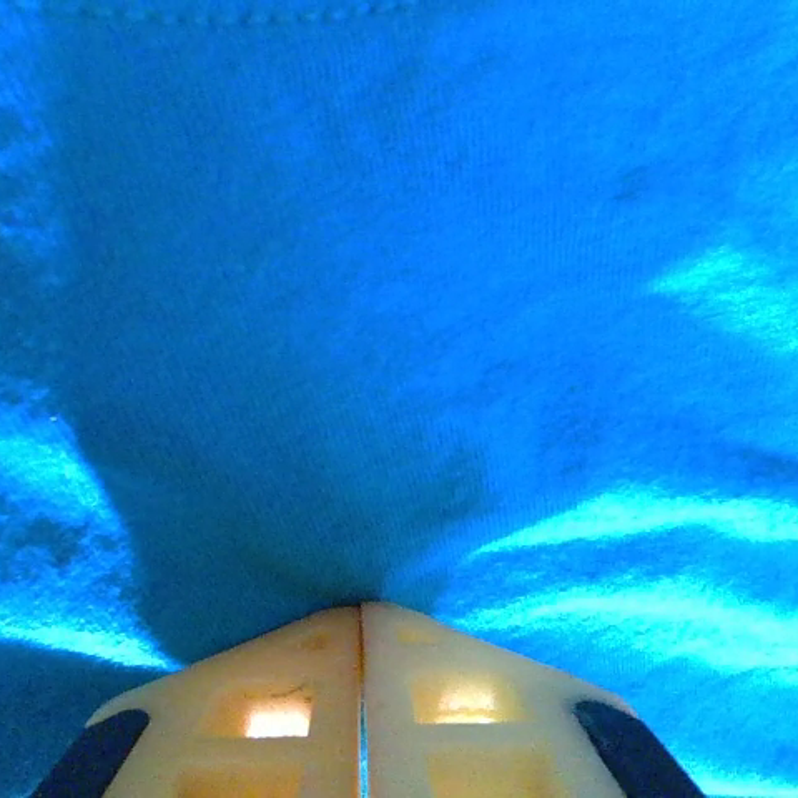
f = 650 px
Q1. Please say if the cloth @ [235, 320] is on the left or right of the tool.
A1. The cloth @ [235, 320]? left.

